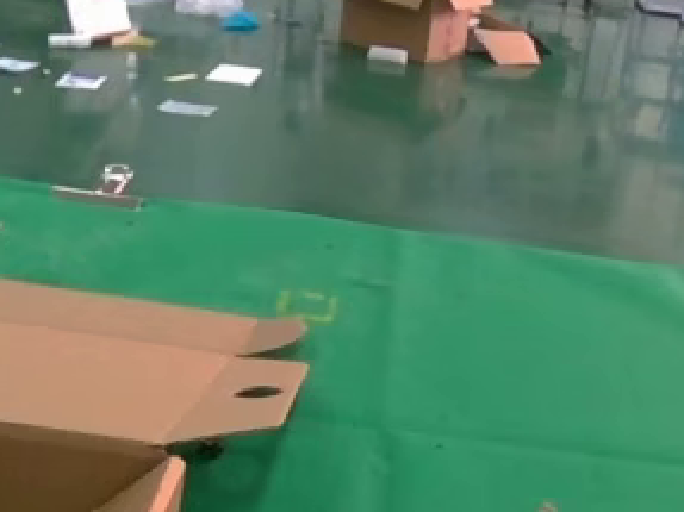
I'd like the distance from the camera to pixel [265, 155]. 3.01 m
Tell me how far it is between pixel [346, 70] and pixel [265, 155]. 1.08 m
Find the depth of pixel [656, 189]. 3.11 m
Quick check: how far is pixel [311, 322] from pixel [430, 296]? 0.10 m
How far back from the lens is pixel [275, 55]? 4.03 m
